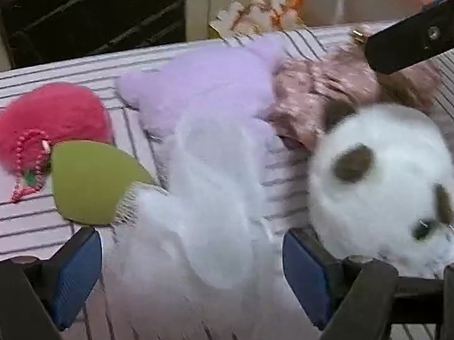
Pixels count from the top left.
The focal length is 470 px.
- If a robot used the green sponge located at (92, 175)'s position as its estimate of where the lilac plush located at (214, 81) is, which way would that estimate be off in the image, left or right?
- Left
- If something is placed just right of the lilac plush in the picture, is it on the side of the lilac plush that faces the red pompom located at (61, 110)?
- No
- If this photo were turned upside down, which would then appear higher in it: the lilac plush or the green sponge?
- The green sponge
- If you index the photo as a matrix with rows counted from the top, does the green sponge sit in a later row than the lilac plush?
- Yes
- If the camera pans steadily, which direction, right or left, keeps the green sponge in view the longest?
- Left
